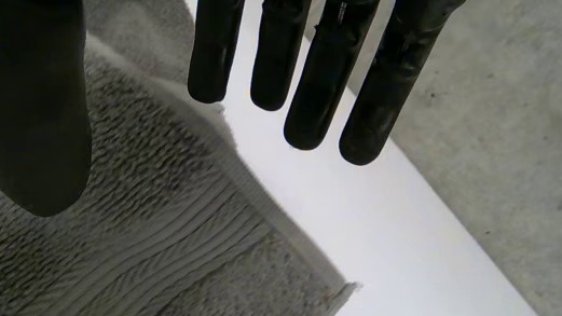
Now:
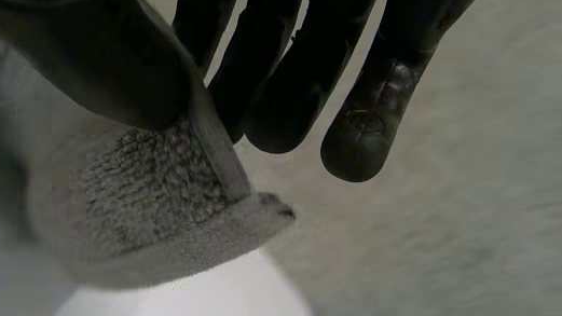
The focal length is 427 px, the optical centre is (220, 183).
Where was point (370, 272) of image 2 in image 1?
out of view
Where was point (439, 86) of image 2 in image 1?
out of view
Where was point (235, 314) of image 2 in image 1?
out of view
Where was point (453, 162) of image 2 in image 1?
out of view
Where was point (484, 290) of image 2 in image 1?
out of view
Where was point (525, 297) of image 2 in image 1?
out of view
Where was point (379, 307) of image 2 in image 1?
out of view
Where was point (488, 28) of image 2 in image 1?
out of view
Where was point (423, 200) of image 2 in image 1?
out of view
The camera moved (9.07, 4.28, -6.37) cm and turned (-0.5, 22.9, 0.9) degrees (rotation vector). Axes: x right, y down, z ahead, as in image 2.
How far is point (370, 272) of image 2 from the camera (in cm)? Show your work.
Match in image 1: out of view, so can't triangulate
Depth by eye: about 69.1 cm
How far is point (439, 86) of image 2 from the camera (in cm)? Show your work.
Match in image 1: out of view, so can't triangulate
Depth by eye: about 60.1 cm
